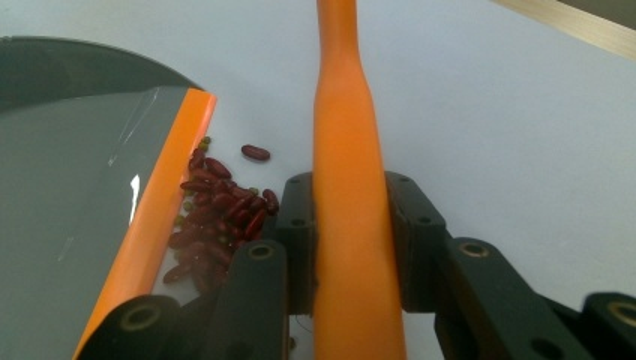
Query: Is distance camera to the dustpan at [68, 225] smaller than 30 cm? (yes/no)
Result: yes
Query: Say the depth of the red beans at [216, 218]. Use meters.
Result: The camera is 0.151 m from the red beans at [216, 218].
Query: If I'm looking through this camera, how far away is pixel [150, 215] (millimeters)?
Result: Close to 157 mm.
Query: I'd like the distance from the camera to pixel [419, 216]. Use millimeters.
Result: Around 78 mm.
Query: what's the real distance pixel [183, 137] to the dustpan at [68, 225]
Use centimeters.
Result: Estimated: 6.9 cm.
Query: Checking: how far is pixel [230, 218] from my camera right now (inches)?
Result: 5.9 in, roughly.
